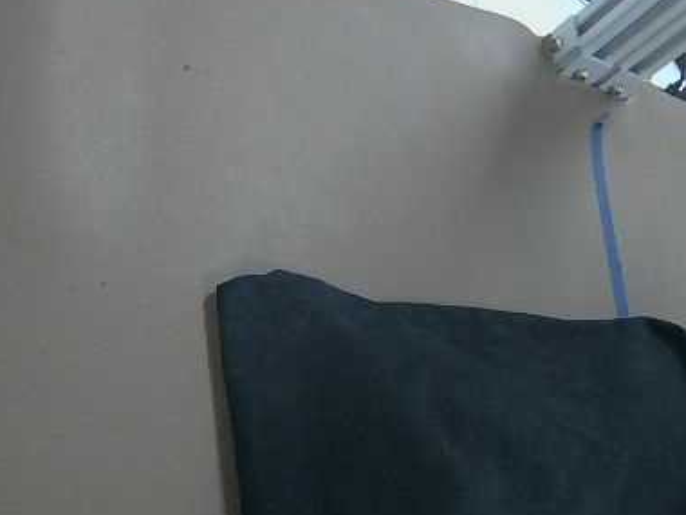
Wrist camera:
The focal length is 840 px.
When the point at 464,179 and the point at 378,306 are compared by distance to the camera, the closer is the point at 378,306.
As the crow flies, the point at 251,80 to the point at 531,232 is 183mm.
The straight-line distance between the point at 612,149 and the point at 398,416 is 280mm.
Measured from the camera, the point at 490,208 is 482mm away.
